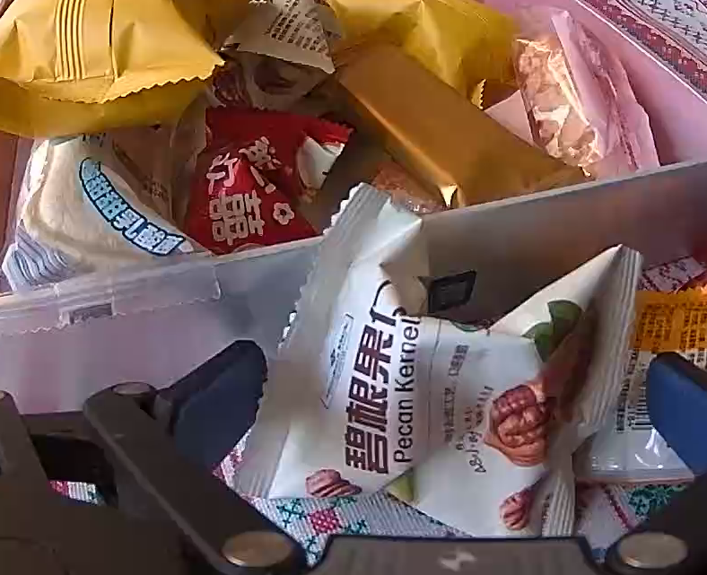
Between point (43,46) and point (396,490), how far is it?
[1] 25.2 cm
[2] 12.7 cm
[2]
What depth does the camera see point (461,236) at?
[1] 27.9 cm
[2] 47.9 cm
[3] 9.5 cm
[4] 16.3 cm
[4]
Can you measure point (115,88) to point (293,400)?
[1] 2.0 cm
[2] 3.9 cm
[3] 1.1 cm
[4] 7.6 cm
[4]
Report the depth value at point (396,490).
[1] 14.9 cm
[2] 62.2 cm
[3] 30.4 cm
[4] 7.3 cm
[1]
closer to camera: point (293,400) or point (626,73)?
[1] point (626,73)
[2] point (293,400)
[2]
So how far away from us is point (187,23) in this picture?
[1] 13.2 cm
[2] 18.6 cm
[1]
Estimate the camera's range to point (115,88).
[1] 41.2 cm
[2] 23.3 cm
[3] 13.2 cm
[3]
